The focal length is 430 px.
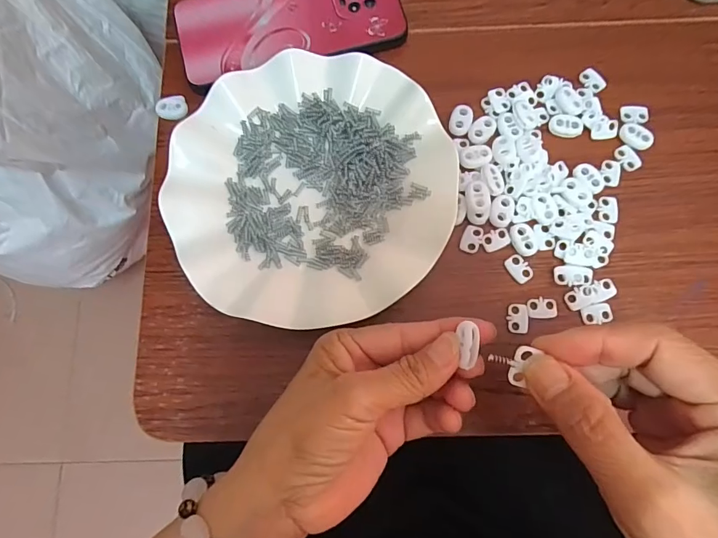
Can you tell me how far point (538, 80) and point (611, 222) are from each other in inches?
4.48

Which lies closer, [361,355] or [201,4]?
[361,355]

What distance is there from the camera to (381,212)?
289 millimetres

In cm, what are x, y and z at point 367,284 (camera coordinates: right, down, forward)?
(0.6, 0.9, 26.9)

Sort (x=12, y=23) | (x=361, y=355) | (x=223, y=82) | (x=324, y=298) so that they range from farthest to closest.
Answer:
(x=12, y=23) > (x=223, y=82) > (x=324, y=298) > (x=361, y=355)

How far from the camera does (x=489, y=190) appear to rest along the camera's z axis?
0.947 ft

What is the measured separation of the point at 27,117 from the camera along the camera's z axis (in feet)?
1.534

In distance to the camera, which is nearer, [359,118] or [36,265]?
[359,118]

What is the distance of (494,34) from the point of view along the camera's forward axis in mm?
325

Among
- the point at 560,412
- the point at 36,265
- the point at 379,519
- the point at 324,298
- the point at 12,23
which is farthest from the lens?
the point at 36,265

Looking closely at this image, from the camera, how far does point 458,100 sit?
0.308m

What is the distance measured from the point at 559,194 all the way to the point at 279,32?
232 mm

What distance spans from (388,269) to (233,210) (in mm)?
112

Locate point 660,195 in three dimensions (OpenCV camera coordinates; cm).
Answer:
(20.5, -5.0, 29.3)

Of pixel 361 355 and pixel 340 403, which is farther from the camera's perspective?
pixel 361 355

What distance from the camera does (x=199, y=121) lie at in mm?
291

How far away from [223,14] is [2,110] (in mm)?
295

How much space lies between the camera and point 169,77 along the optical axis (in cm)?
32.4

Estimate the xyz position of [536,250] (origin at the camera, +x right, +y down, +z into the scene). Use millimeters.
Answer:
(117, -12, 284)

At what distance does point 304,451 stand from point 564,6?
0.358 m

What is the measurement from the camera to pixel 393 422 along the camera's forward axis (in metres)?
0.233

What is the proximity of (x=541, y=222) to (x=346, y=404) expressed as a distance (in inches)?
7.27

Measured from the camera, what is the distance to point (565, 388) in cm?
17.4
